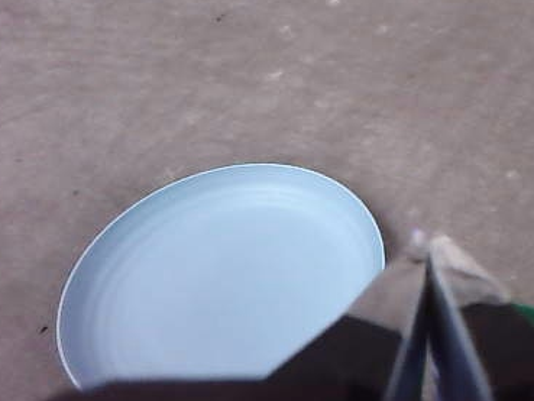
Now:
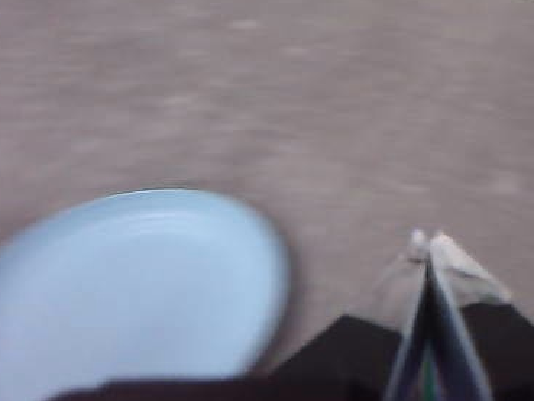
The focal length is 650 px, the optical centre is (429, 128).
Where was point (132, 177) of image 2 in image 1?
[233, 151]
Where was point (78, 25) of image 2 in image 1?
out of view
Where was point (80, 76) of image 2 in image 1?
[179, 49]
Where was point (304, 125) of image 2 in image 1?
[398, 104]
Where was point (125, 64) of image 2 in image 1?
[221, 38]
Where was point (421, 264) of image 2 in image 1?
on the gripper
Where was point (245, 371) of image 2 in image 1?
hidden
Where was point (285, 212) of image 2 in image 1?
[382, 192]
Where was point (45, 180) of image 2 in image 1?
[151, 150]
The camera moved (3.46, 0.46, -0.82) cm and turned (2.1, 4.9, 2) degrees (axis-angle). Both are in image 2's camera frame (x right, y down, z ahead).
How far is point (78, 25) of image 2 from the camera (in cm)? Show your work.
In image 1: out of view, so can't triangulate
Estimated depth ~ 71.8 cm
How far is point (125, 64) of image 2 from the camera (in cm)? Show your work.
In image 1: (221, 38)
Lens distortion: small
Corrected for the turn = (221, 38) rotated by (-2.1, -4.9, -2) degrees = (156, 68)
Shift in x = 156 - 125 = 31 px
Pixels from centre = 156 - 429 = -273 px
Depth = (focal length * move right - pixels from centre * move ahead) / shift = (650 * 3.46 - (-273) * (-0.82)) / 31 = (2249 - 223.86) / 31 = 2025.14 / 31 = 65.3 cm
